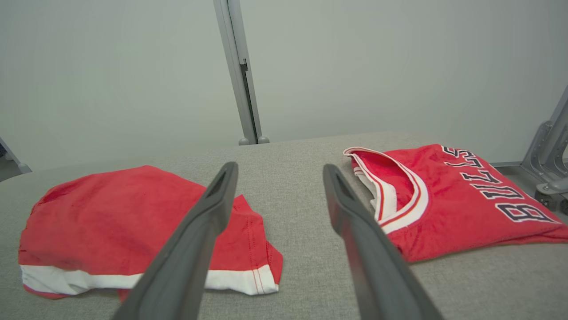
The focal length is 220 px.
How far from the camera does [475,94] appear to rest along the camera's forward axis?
0.659 m

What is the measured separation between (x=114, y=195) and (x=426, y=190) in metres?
0.368

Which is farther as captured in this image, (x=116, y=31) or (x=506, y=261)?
(x=116, y=31)

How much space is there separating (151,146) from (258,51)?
524mm

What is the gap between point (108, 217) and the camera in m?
0.224

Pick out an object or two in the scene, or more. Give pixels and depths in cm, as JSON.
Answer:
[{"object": "folded jersey", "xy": [465, 213], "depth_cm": 22.3}, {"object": "white hem", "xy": [239, 280], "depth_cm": 19.7}]

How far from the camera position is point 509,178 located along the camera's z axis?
2.396 ft

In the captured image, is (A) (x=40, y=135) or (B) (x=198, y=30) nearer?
(B) (x=198, y=30)

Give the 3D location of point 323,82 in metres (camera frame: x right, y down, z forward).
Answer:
(0.124, -0.225, 0.660)

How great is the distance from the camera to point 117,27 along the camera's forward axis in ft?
1.948

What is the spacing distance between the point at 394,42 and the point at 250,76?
1.386 ft

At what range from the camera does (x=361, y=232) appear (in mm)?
70

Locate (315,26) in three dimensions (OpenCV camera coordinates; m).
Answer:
(0.089, -0.354, 0.582)

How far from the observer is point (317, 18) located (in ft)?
1.881

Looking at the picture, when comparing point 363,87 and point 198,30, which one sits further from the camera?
point 363,87

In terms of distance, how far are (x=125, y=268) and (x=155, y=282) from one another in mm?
198

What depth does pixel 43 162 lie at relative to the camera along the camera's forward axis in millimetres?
845

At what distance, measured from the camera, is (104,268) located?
194 mm
